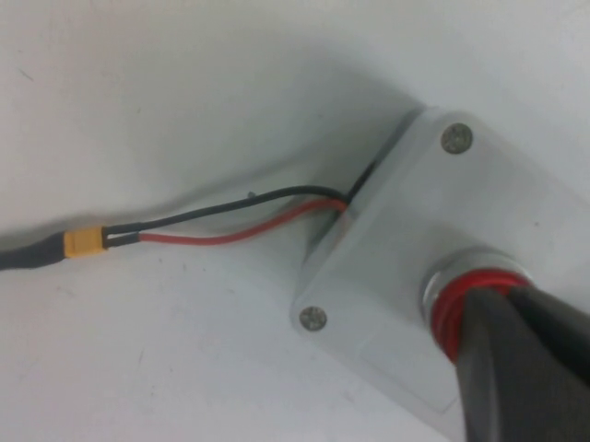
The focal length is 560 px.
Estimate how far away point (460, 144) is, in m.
0.14
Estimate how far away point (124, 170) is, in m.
0.22
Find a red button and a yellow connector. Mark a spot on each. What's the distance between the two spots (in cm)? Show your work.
Red button: pixel (452, 308), depth ~ 12.6 cm
Yellow connector: pixel (85, 243), depth ~ 21.8 cm
Gap across the image ~ 11.7 cm
Depth gap = 21.8 - 12.6 = 9.2 cm
Distance = sqrt(gap across the image**2 + depth gap**2) = sqrt(11.7**2 + 9.2**2) = 14.9 cm
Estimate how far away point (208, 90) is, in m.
0.20
